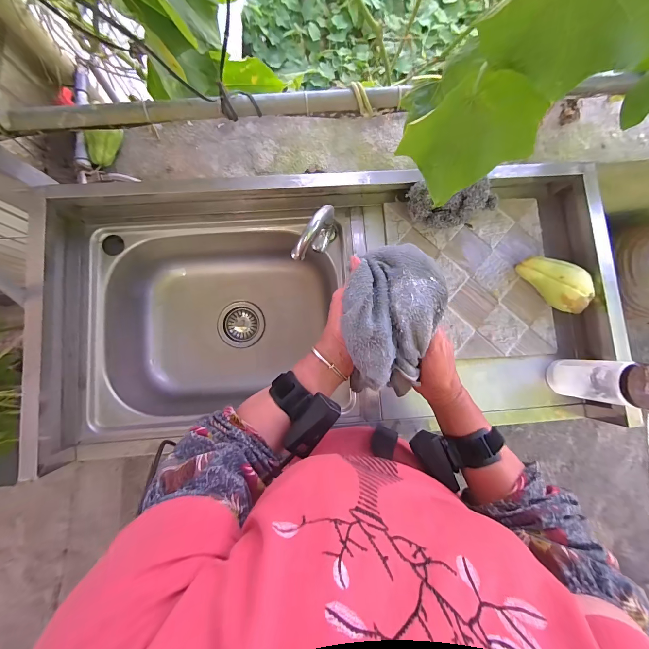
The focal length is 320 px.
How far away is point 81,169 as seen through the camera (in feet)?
1.940

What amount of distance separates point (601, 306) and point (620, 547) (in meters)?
1.290

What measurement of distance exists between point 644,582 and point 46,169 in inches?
86.82

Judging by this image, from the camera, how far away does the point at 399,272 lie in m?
0.361

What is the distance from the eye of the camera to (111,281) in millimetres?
598

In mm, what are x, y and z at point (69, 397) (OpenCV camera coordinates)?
(-453, 127, 570)

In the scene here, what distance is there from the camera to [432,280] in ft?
1.152

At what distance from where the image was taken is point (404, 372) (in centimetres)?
37.6

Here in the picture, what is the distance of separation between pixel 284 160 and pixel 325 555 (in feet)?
2.171

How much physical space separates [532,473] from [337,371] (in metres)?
0.234

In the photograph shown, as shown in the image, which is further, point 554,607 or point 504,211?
point 504,211

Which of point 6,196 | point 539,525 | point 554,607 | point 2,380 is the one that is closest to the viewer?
point 554,607

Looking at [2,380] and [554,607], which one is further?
[2,380]

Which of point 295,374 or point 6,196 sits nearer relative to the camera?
point 295,374

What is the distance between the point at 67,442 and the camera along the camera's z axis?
0.556m

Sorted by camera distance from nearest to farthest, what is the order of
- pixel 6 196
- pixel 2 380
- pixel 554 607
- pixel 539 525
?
1. pixel 554 607
2. pixel 539 525
3. pixel 6 196
4. pixel 2 380

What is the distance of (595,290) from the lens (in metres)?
0.543

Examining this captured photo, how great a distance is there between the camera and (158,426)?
583mm

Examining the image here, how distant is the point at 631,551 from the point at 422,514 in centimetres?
159.5

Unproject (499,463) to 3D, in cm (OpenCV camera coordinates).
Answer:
(19.5, 15.3, 36.9)

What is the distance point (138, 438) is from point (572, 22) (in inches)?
28.80

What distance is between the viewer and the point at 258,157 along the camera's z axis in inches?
25.51

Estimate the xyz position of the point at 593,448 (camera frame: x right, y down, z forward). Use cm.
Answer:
(104.0, 47.4, 127.9)
